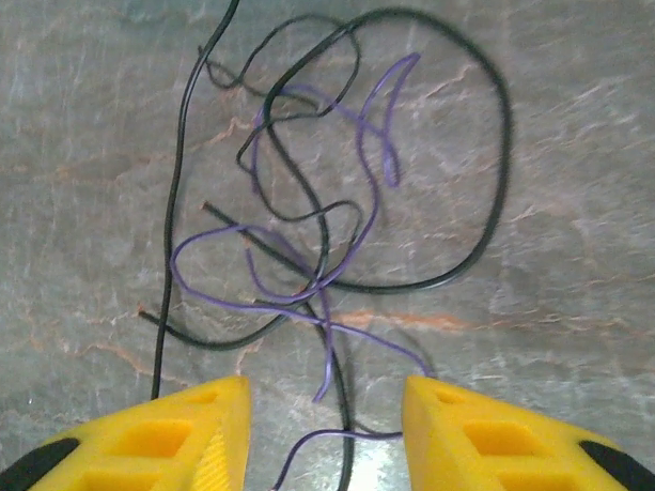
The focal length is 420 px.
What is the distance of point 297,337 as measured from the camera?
17.7cm

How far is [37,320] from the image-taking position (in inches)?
9.65

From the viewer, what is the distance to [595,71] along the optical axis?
140 millimetres

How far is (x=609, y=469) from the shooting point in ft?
0.187

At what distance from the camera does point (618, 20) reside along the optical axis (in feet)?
0.455

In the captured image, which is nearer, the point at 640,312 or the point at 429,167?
the point at 640,312

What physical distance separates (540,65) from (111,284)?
223 millimetres

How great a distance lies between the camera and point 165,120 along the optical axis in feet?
0.710

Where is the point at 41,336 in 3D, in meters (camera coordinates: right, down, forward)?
(-0.168, 0.053, 0.243)

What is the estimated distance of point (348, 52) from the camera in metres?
0.177

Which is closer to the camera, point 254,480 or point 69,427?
point 254,480

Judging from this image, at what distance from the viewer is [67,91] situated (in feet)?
0.820

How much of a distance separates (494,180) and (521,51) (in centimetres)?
4.8

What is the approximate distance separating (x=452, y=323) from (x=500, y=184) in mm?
53

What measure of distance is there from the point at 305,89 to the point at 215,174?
0.059m

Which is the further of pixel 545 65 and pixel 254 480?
pixel 254 480

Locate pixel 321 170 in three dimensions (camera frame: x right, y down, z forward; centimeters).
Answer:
(-0.3, -3.2, 17.8)
